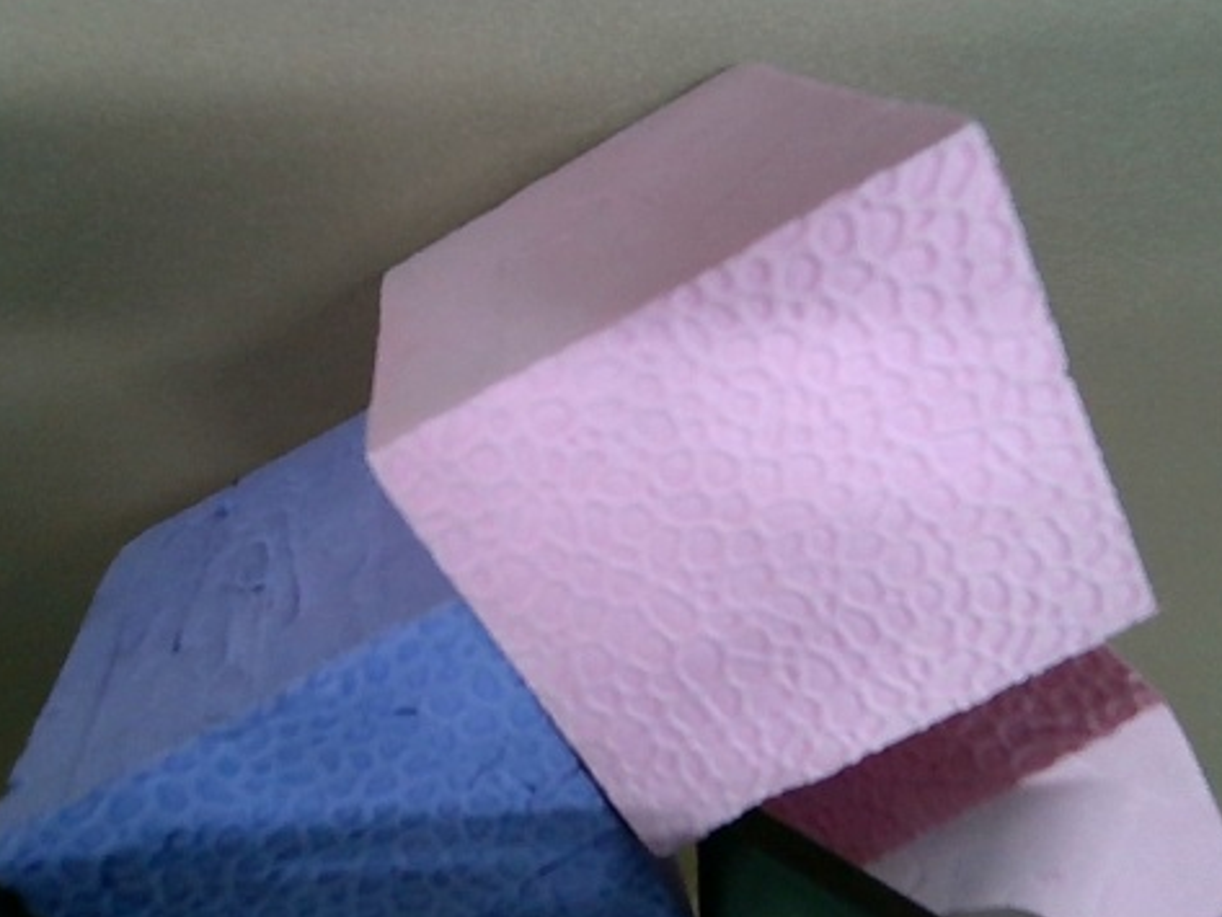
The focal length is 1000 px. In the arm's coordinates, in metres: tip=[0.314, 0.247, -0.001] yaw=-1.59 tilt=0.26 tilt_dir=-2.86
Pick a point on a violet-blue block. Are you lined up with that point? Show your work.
Violet-blue block: pixel (334, 778)
Spot straight below the gripper: (453, 699)
Error right in the image: about -0.013 m
Error up in the image: about 0.038 m (measured parallel to the ground, though from here the point appears below the landing spot)
Image right, in the arm's axes = (cos(yaw), sin(yaw)) = (cos(-1.59), sin(-1.59)) = (-0.019, -1.000)
Image up, in the arm's axes = (-sin(yaw), cos(yaw)) = (1.000, -0.019)
Move = error right * image right + error up * image up = -0.013 * (-0.019, -1.000) + 0.038 * (1.000, -0.019) = (0.038, 0.012) m
Goal = tip + move = (0.314, 0.247) + (0.038, 0.012) = (0.352, 0.259) m
Distance to move = sqrt(0.038^2 + 0.012^2) = 0.040 m
Lined up (within 0.02 m)? 0.040 >= 0.02, so no
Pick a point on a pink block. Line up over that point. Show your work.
Pink block: pixel (773, 494)
Spot straight below the gripper: (453, 699)
Error right in the image: about 0.031 m
Error up in the image: about 0.069 m
Image right, in the arm's axes = (cos(yaw), sin(yaw)) = (cos(-1.59), sin(-1.59)) = (-0.019, -1.000)
Image up, in the arm's axes = (-sin(yaw), cos(yaw)) = (1.000, -0.019)
Move = error right * image right + error up * image up = 0.031 * (-0.019, -1.000) + 0.069 * (1.000, -0.019) = (0.068, -0.032) m
Goal = tip + move = (0.314, 0.247) + (0.068, -0.032) = (0.382, 0.215) m
Distance to move = sqrt(0.068^2 + (-0.032)^2) = 0.075 m
Lined up before moving (within 0.02 m)? 0.075 >= 0.02, so no
